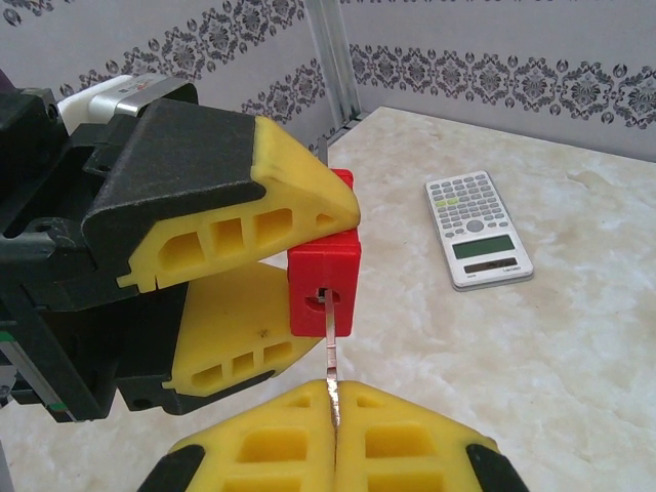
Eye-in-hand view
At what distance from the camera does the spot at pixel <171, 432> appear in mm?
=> Roughly 385 millimeters
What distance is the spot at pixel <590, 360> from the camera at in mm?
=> Roughly 332 millimeters
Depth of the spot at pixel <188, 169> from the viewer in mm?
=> Roughly 93 millimeters
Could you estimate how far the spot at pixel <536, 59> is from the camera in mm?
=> Roughly 487 millimeters
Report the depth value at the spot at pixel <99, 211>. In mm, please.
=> Roughly 80 millimeters
